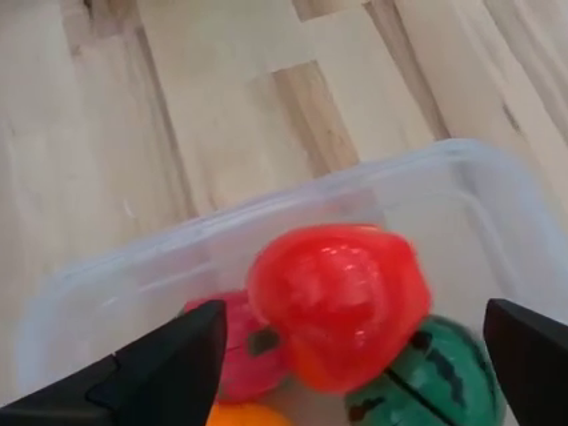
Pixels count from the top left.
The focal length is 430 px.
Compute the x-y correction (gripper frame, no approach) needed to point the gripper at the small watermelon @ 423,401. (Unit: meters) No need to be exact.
You'd move 0.02 m to the right and 0.05 m down.
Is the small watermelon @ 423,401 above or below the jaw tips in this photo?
In the photo, the small watermelon @ 423,401 is below the jaw tips.
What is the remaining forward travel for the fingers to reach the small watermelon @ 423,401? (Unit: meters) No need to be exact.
Roughly 0.02 m ahead of the tips.
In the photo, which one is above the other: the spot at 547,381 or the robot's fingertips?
In the photo, the robot's fingertips are above the spot at 547,381.
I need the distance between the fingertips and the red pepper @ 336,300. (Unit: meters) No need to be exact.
Roughly 0.02 m.
